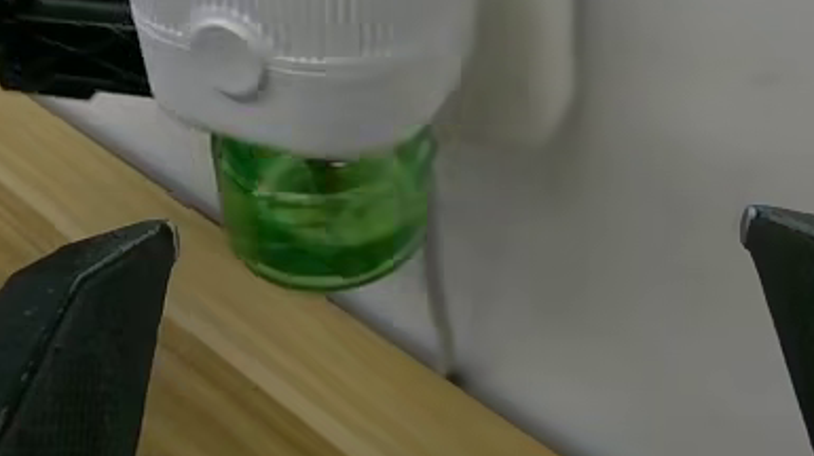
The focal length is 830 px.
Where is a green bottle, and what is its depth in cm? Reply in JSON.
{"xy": [320, 226], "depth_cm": 15.9}
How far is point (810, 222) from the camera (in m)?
0.09
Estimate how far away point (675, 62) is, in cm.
20.5
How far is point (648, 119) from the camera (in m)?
0.22
